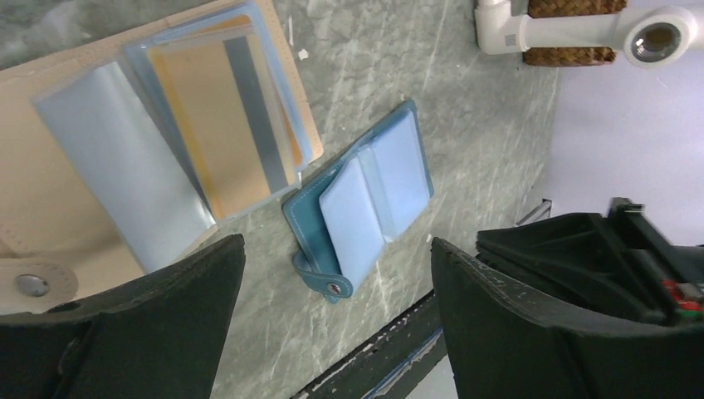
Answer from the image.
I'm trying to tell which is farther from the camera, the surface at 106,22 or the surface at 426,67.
The surface at 426,67 is deeper.
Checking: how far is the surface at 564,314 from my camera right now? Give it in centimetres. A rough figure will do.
About 7 cm.
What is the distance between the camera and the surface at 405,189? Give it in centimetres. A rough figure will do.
The camera is 32 cm from the surface at 405,189.
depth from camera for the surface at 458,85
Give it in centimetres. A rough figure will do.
The camera is 37 cm from the surface at 458,85.
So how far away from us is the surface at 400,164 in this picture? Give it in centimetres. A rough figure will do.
Approximately 31 cm.
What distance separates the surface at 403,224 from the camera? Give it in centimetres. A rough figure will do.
33 cm.
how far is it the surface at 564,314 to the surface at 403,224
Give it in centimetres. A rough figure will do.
The distance is about 26 cm.
